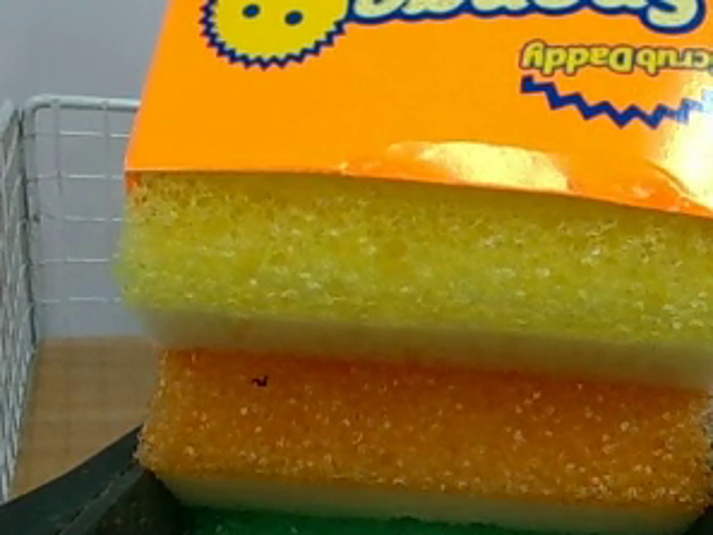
**distance camera the sponge pack at 447,41
Report lengths in cm. Round it. Leave out the unit.**
10

**Depth reading at point 531,349, in cm? Round it. Leave out the unit.**
10

**Along the viewing direction, how far away is point 476,41, in cm? Round it. Leave out the unit.**
10

**please estimate depth for point 462,418
Report lengths in cm. Round it. Leave out the unit.**
10

